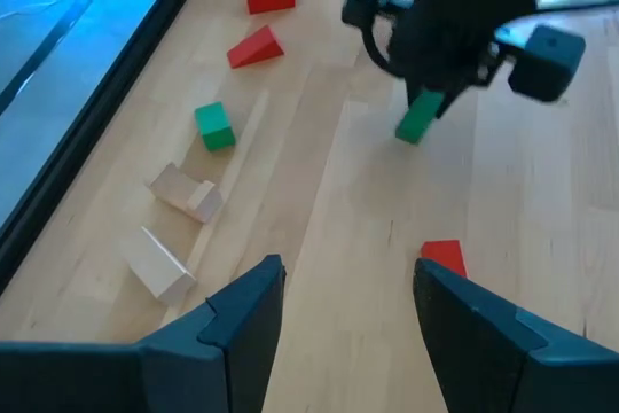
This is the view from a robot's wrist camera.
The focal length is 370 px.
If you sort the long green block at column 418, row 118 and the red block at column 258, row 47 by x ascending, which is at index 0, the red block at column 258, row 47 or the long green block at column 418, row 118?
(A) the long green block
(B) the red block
B
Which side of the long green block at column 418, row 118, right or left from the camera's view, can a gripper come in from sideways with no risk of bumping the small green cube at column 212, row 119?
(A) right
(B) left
A
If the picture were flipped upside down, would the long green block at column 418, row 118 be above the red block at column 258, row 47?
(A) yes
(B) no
A
